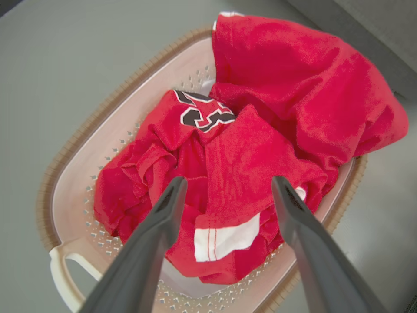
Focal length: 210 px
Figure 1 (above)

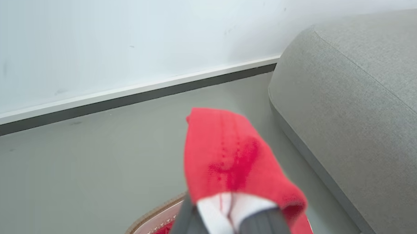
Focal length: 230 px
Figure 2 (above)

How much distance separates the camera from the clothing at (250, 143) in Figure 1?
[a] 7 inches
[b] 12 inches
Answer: a
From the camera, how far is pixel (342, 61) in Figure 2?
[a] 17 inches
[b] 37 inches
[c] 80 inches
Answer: a
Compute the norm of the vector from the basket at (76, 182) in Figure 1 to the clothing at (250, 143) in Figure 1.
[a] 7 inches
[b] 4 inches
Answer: a
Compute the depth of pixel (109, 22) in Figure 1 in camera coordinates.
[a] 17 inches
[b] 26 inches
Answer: a
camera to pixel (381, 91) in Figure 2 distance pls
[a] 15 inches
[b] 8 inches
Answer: a
